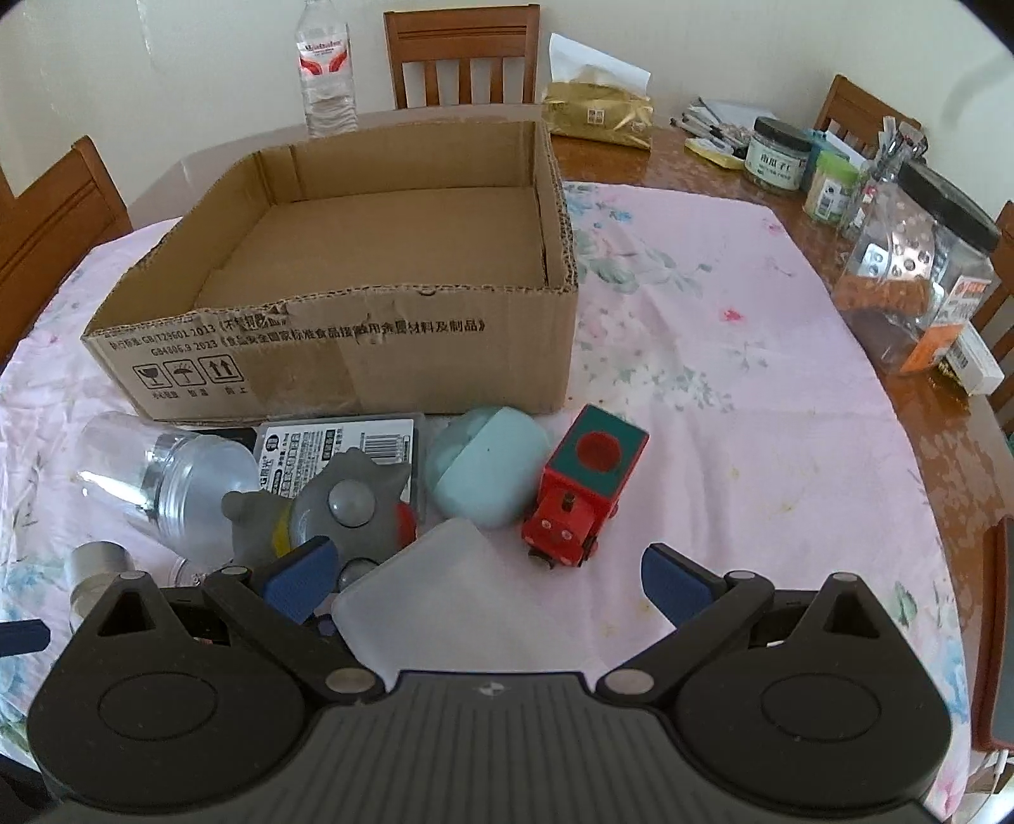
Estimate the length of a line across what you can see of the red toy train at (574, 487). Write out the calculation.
Real span ≈ 2.9 cm
Opposite edges: (543, 472), (617, 508)
Span in the image = √((617 − 543)² + (508 − 472)²) = 82 px
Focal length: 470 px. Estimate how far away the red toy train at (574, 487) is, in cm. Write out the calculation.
Depth = focal length × real span / span in the image = 470 × 2.9 / 82 = 16.6 cm
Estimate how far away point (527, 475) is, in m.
0.193
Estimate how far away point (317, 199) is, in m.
0.361
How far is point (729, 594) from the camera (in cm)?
7.9
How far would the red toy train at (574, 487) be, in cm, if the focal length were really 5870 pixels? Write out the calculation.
Depth = focal length × real span / span in the image = 5870 × 2.9 / 82 = 207.6 cm
